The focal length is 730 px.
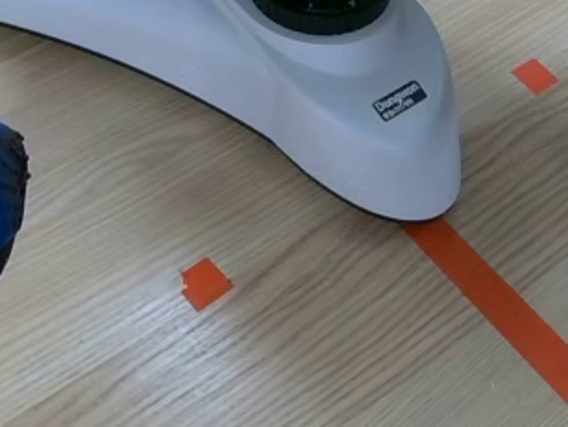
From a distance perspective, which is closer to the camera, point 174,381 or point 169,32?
point 174,381

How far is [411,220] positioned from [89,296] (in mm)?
146

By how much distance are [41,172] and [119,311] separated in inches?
3.32

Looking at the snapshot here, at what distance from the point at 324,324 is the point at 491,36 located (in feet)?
0.668

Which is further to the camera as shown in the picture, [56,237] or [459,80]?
[459,80]

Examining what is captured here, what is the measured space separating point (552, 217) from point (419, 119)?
0.092 m

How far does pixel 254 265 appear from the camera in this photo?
1.084ft

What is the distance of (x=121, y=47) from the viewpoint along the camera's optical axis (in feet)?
1.170

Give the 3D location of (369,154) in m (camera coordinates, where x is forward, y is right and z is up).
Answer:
(0.308, 0.036, 0.025)

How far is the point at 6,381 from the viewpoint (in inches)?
11.71

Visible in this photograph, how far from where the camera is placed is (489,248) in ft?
1.123

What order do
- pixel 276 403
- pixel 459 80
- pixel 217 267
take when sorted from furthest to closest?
pixel 459 80
pixel 217 267
pixel 276 403

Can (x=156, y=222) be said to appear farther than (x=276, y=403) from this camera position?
Yes

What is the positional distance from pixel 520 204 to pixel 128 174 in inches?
7.49

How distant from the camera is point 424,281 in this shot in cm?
33.1

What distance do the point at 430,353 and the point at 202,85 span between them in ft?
0.528

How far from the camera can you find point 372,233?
34.2cm

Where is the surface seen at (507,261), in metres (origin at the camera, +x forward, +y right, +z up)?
(0.339, 0.102, -0.022)

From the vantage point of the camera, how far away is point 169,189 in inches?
13.70

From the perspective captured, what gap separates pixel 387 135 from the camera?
307mm

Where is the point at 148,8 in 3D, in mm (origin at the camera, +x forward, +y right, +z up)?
(337, -64, 98)

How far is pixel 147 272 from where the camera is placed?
326 millimetres

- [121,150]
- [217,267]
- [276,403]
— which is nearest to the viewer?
[276,403]
